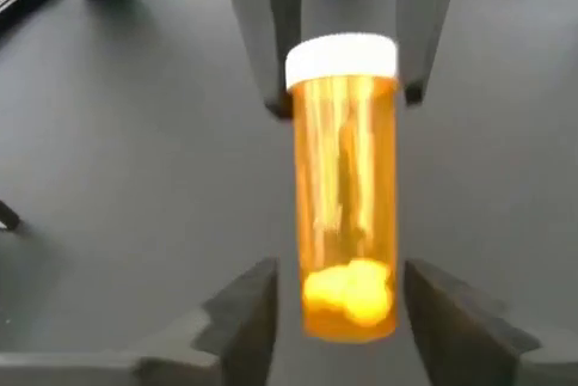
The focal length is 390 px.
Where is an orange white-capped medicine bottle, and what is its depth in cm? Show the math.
Position in the image: (340, 65)
Opposite edges: (341, 34), (341, 341)
Apparent size = 341 − 34 = 307 px
Real size ≈ 6.6 cm
Distance from the camera = focal length × real size ÷ apparent size = 390 × 6.6 ÷ 307 = 8.4 cm
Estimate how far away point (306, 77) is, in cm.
8.3
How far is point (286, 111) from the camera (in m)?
0.093
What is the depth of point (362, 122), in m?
0.082
